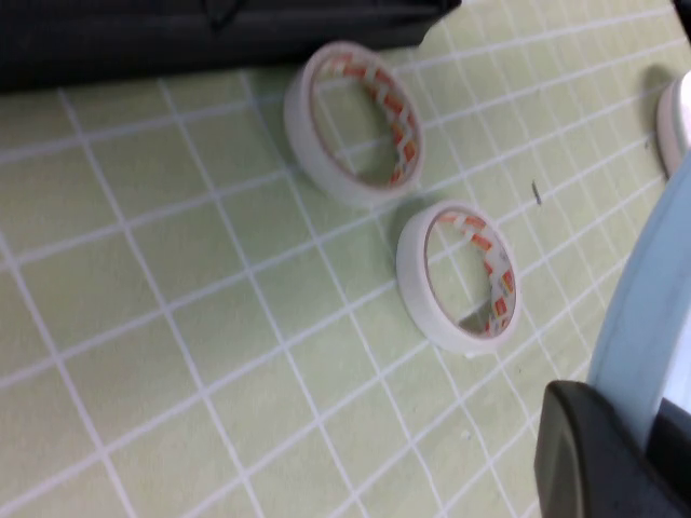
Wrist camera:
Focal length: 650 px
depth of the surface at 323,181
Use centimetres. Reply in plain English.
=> The depth is 35.0 centimetres.
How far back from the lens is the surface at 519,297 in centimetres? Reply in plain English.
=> Its depth is about 41.5 centimetres.
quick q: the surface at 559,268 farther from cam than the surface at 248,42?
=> yes
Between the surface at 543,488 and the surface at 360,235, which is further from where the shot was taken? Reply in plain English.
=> The surface at 360,235, I'd say.
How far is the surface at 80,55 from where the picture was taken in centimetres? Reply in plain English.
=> It's roughly 26.4 centimetres from the lens.
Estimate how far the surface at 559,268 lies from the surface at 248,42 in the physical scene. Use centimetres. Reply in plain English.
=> Just about 28.4 centimetres.
